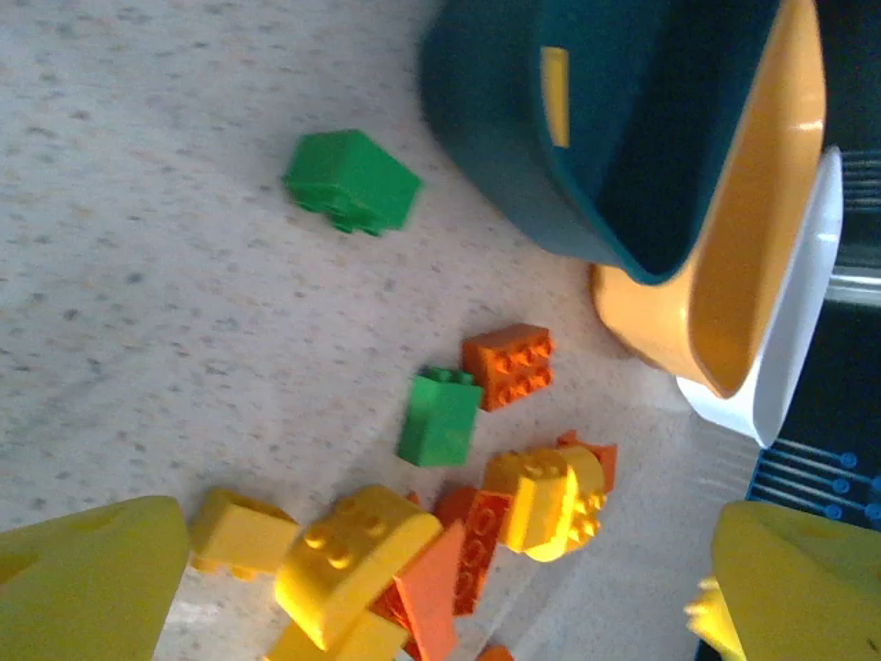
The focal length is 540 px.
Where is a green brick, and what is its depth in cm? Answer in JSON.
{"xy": [445, 395], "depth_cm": 23.4}
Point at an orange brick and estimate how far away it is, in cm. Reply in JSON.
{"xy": [505, 358], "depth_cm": 24.8}
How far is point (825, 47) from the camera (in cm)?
48.1
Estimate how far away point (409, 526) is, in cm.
20.9
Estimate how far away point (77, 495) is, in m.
0.154
